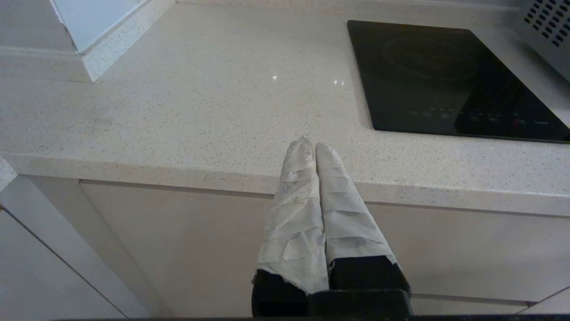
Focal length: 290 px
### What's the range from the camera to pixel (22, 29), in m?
Maybe 0.476 meters.

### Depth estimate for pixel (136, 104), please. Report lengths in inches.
18.9 inches, roughly.

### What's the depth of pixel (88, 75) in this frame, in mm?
Maybe 508 millimeters.

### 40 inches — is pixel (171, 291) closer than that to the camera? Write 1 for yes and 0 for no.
1

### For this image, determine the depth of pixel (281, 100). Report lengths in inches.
Pixel (281, 100) sits about 19.5 inches away.

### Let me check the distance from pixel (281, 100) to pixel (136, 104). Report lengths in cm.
24.1 centimeters

